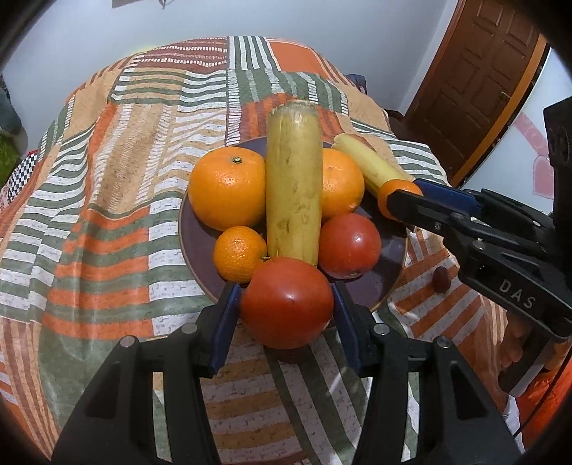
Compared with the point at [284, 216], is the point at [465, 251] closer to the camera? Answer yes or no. yes
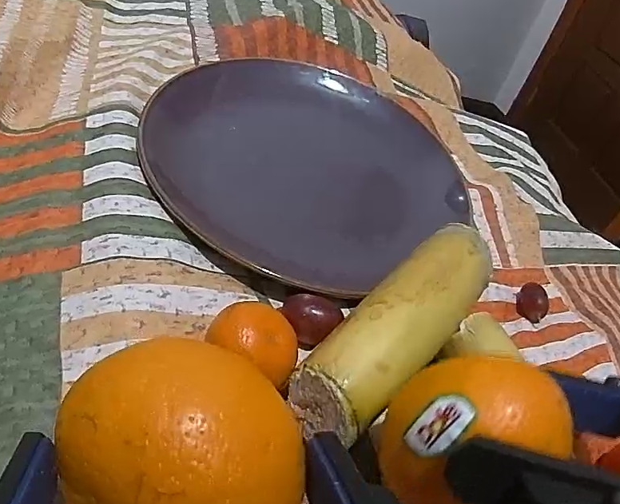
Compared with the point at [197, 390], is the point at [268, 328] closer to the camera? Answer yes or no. no
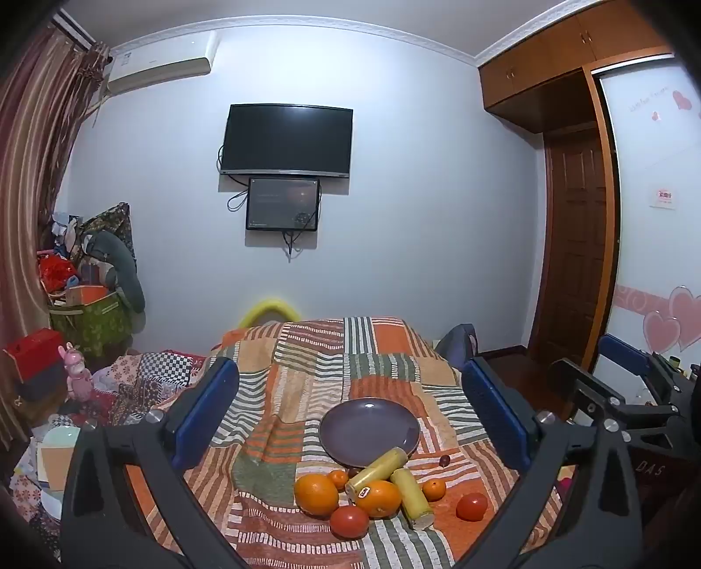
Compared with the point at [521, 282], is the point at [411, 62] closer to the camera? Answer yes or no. yes
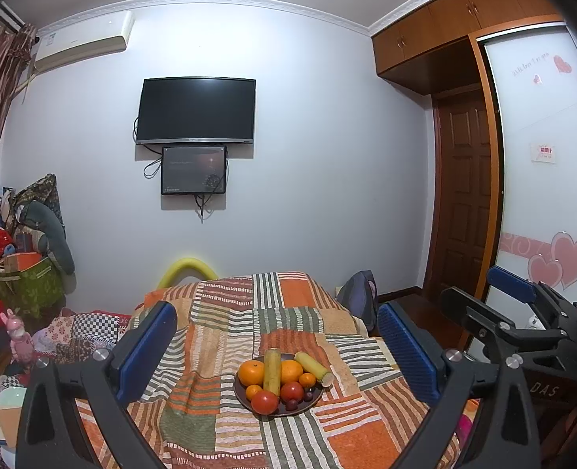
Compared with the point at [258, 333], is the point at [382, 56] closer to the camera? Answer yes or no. no
